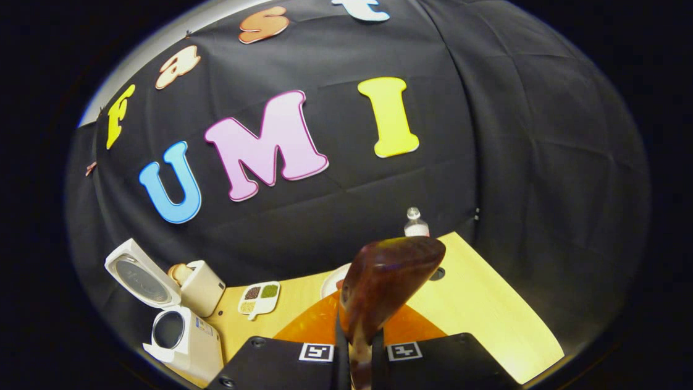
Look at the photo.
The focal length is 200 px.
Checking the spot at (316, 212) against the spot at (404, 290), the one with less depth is the spot at (404, 290).
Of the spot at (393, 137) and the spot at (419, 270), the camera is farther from the spot at (393, 137).
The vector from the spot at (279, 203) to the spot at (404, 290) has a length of 59.7 cm.
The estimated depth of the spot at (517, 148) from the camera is 48.5 cm.
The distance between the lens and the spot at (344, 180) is 62.1 cm.
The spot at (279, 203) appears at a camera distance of 60.8 cm.
